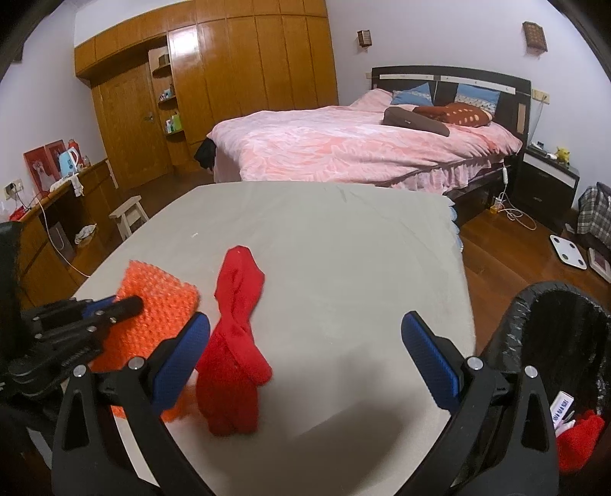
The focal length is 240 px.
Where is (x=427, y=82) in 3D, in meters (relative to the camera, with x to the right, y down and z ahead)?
(1.190, -1.654, 1.628)

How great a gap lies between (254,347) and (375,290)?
0.124 m

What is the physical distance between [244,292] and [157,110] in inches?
135.33

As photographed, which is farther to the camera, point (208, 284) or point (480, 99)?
point (480, 99)

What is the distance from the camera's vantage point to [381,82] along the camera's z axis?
2126 mm

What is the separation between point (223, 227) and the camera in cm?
34.6

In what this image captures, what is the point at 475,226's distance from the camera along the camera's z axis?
107.3 centimetres

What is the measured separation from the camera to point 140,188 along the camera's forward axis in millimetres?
2682

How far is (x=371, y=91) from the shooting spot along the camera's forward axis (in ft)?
6.775

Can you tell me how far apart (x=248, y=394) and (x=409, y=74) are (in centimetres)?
277.7

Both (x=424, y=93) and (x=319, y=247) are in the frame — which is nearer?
(x=319, y=247)

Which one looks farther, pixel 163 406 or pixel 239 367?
pixel 239 367

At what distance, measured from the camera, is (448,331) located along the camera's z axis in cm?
16.6

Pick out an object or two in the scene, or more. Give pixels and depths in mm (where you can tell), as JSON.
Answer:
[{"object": "pink bed", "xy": [344, 145], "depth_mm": 659}, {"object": "net", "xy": [160, 301]}, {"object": "white scale", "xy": [569, 248]}, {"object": "red glove", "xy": [237, 343], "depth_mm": 167}, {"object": "black nightstand", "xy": [550, 179]}, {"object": "small white stool", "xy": [130, 214], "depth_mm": 1444}]

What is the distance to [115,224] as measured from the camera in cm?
146.8

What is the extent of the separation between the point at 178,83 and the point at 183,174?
124.6 centimetres

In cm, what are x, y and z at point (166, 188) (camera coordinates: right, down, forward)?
(-165.5, -74.0, 235.3)

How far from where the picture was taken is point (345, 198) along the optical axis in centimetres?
37.5
